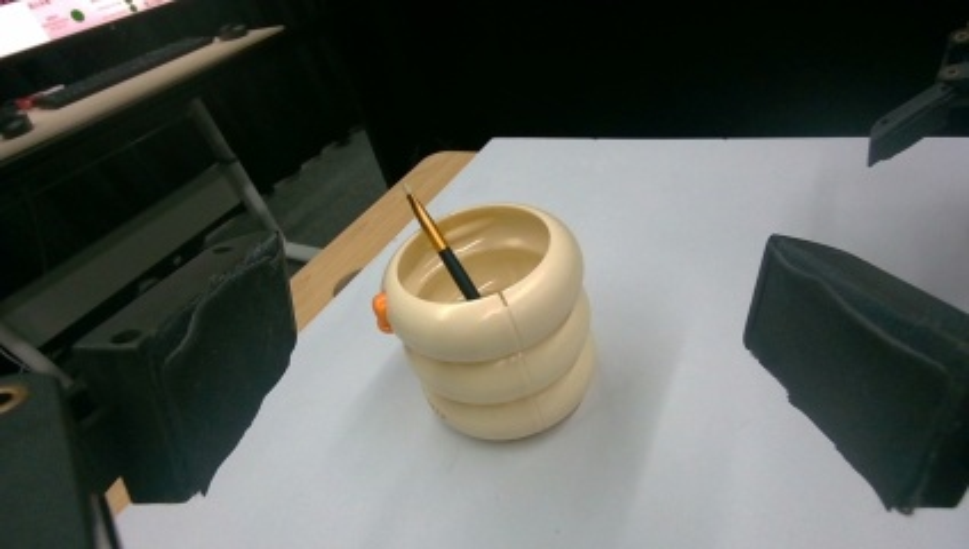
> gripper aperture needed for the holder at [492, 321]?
11.1 centimeters.
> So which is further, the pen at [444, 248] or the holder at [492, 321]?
The pen.
